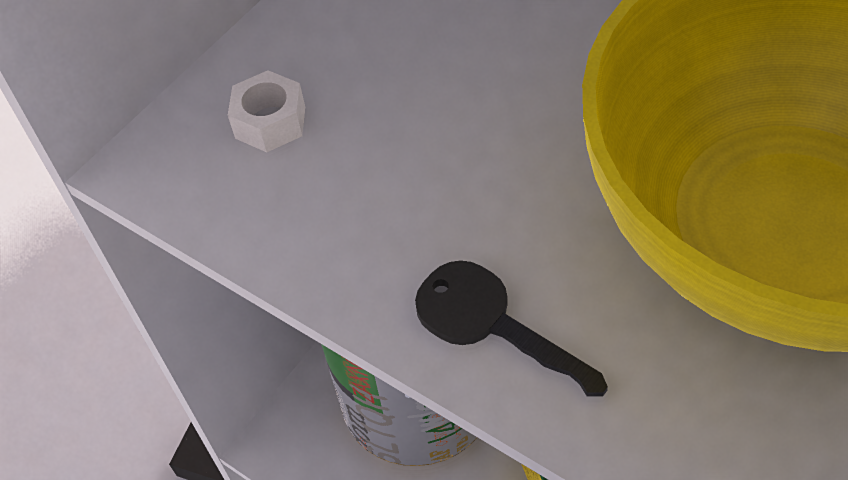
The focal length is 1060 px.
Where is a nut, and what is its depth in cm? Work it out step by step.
Position in the image: (263, 98)
Opposite edges: (231, 126), (302, 96)
Size in the image = √((302 − 231)² + (126 − 96)²) = 77 px
Physical size ≈ 2.1 cm
Depth = focal length × physical size / size in the image = 1060 × 2.1 / 77 = 28.9 cm
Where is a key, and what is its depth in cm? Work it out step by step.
Position in the image: (486, 315)
Opposite edges: (422, 283), (600, 372)
Size in the image = √((600 − 422)² + (372 − 283)²) = 199 px
Physical size ≈ 4.9 cm
Depth = focal length × physical size / size in the image = 1060 × 4.9 / 199 = 26.1 cm
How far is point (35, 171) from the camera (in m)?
0.809
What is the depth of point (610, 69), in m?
0.253
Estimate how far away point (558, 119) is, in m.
0.296
